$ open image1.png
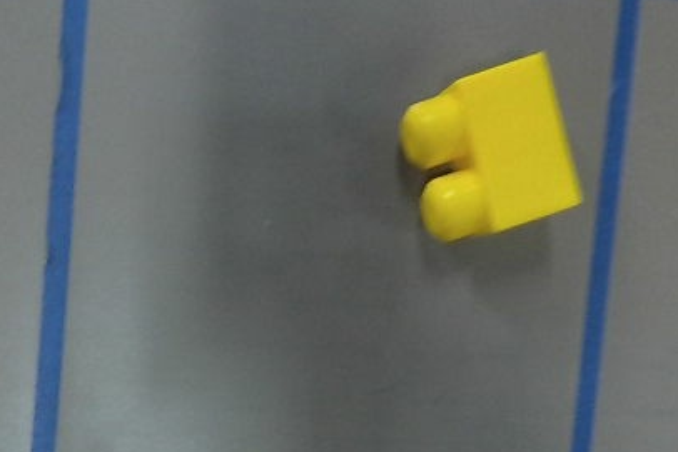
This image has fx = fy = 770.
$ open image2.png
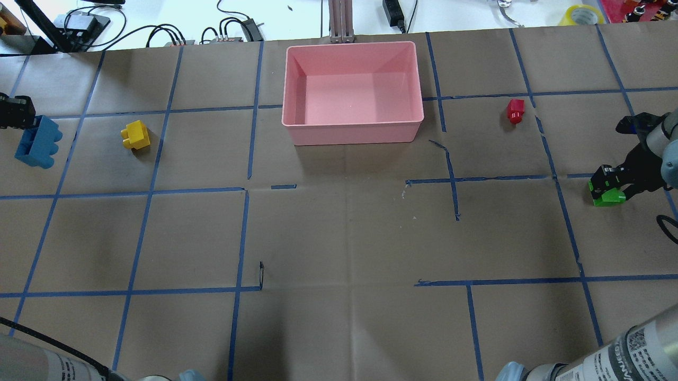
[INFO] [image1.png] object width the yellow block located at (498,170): 6 cm.
